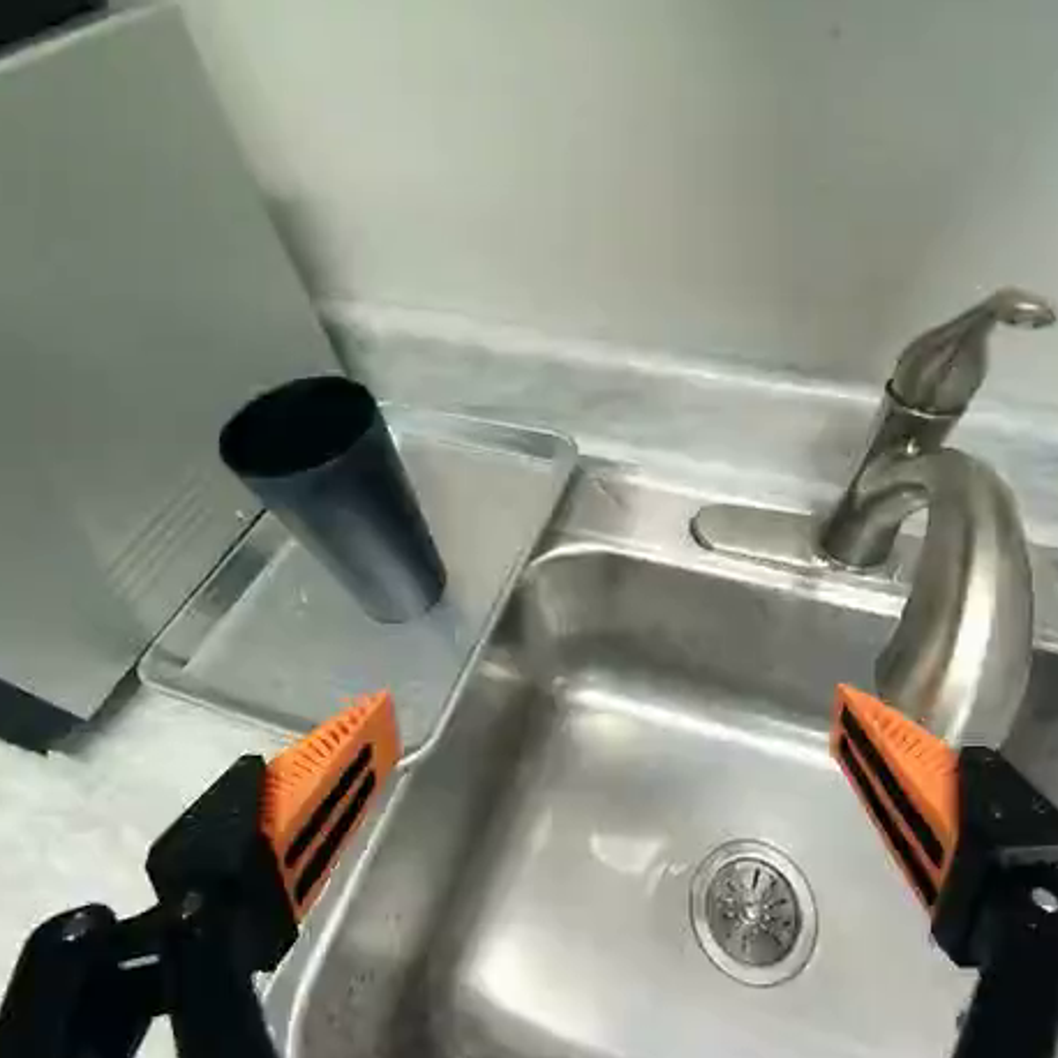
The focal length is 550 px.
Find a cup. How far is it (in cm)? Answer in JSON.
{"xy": [340, 495], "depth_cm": 31.4}
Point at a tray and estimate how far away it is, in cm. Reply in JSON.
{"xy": [520, 437], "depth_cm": 52.8}
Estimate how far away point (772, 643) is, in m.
0.50
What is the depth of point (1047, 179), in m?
0.32
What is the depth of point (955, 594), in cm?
20.5
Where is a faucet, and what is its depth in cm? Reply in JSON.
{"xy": [966, 587], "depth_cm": 20.4}
